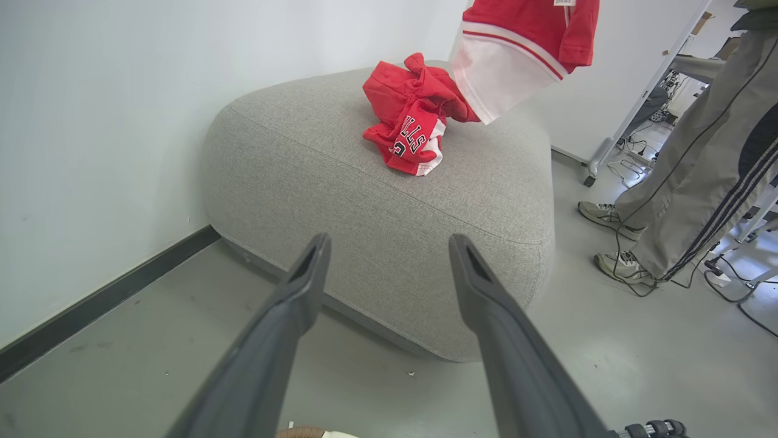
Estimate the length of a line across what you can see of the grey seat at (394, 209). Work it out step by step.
Physical size ≈ 53.8 cm
Edges: (201, 156), (553, 254)
Size in the image = √((553 − 201)² + (254 − 156)²) = 365 px
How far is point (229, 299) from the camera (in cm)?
54.0
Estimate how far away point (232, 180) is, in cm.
43.5
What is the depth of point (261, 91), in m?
0.47
